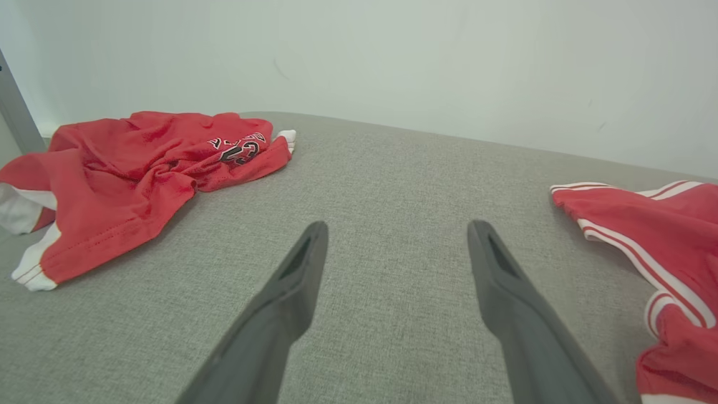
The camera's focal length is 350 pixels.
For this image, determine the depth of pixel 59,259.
The depth of pixel 59,259 is 23 centimeters.

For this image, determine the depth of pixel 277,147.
The depth of pixel 277,147 is 35 centimeters.

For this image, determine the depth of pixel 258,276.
The depth of pixel 258,276 is 24 centimeters.

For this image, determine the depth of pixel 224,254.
The depth of pixel 224,254 is 25 centimeters.

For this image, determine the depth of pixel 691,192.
The depth of pixel 691,192 is 27 centimeters.

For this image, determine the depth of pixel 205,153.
The depth of pixel 205,153 is 33 centimeters.

